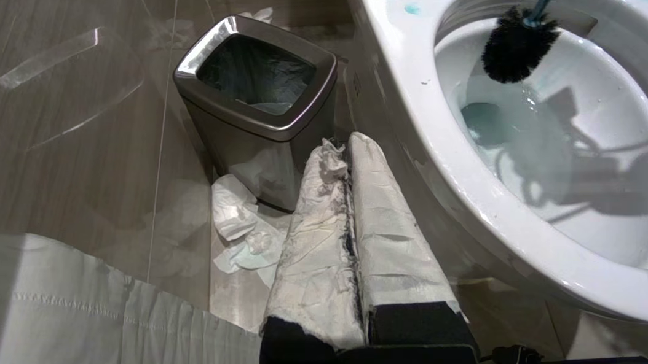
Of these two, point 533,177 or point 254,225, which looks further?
point 254,225

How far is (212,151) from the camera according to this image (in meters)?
0.789

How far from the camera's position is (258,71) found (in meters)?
0.765

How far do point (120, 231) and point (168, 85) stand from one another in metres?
0.327

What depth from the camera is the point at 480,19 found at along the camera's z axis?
596mm

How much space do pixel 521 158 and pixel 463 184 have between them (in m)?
0.298

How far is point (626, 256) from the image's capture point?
0.483 m

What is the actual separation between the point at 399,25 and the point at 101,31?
360mm

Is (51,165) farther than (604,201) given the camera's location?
No

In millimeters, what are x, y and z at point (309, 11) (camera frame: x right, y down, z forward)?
(-39, -463, 1076)

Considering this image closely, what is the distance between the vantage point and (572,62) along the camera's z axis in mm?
621

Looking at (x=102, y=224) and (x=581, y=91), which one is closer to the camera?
(x=102, y=224)

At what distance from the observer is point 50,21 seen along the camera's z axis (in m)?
0.345

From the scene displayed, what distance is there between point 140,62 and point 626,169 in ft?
2.231

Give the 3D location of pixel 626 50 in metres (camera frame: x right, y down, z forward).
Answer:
(0.420, -0.183, 0.567)

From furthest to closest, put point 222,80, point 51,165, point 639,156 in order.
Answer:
point 222,80 > point 639,156 > point 51,165

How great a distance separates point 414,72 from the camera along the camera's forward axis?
1.565ft

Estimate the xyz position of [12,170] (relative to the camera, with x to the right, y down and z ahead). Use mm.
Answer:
(-228, -9, 283)

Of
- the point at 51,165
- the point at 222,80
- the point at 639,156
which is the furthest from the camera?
the point at 222,80

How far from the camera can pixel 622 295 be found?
35.4 cm

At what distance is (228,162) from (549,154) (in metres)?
0.564

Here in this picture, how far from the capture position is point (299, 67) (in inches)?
27.78

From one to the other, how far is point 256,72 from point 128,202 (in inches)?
15.62
